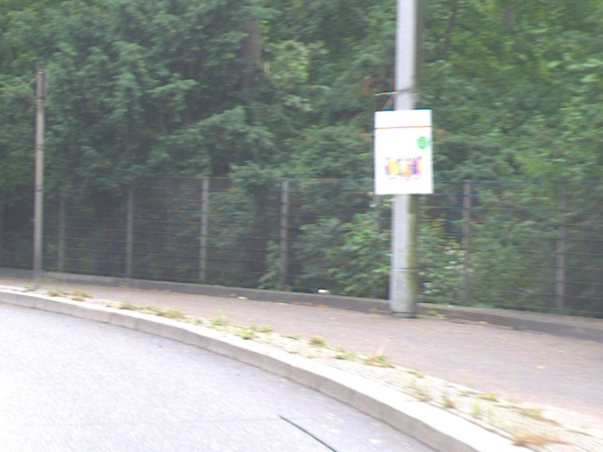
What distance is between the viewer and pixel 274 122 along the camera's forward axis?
142 feet

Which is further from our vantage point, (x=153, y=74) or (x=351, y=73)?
(x=351, y=73)

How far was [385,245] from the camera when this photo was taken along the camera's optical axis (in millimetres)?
36549

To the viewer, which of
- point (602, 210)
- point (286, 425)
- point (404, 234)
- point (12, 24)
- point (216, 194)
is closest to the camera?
point (286, 425)

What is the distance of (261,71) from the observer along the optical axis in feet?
143

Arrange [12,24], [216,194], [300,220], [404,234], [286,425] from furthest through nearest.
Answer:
[12,24] > [216,194] > [300,220] > [404,234] > [286,425]

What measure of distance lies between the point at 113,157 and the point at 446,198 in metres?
6.93

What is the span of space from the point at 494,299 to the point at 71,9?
12499 mm

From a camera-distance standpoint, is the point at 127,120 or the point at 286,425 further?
the point at 127,120

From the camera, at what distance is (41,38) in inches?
1708

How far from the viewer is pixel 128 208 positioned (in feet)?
147

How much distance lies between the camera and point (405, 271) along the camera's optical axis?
36.1m

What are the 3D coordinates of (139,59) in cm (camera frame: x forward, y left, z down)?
(4168, 295, -301)

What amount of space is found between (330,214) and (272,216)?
1037 mm

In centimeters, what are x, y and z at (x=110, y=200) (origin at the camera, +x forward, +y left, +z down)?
(4303, 359, -49)

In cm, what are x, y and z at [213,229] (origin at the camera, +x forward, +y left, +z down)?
(4225, 163, 6)

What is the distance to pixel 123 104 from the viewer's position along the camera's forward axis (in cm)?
4269

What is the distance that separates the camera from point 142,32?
42.4 m

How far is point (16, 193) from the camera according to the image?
4831cm

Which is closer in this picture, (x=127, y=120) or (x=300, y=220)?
(x=300, y=220)

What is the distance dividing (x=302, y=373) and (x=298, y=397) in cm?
140

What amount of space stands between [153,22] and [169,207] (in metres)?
3.67

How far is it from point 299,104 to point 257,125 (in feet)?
8.59
